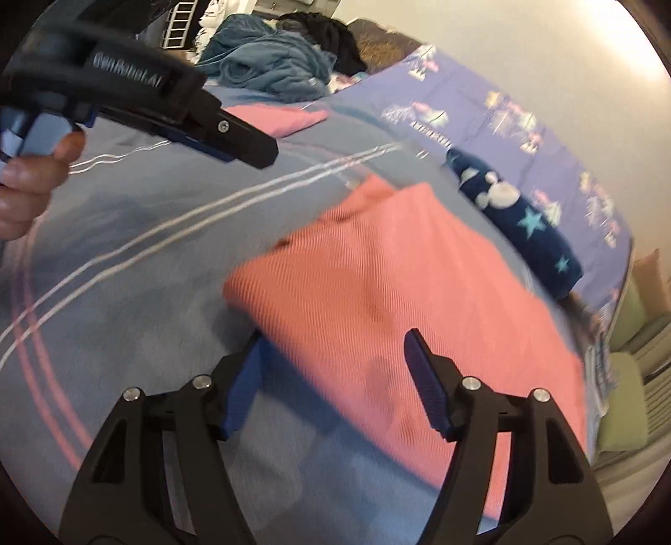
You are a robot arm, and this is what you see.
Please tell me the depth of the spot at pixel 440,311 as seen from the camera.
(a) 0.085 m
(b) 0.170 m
(b) 0.170 m
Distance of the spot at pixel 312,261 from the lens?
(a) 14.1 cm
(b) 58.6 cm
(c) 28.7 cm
(a) 14.1 cm
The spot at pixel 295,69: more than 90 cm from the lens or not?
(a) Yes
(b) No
(b) No
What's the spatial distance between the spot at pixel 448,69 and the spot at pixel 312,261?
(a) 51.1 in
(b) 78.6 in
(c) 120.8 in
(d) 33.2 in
(a) 51.1 in
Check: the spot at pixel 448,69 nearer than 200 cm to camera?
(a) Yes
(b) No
(a) Yes
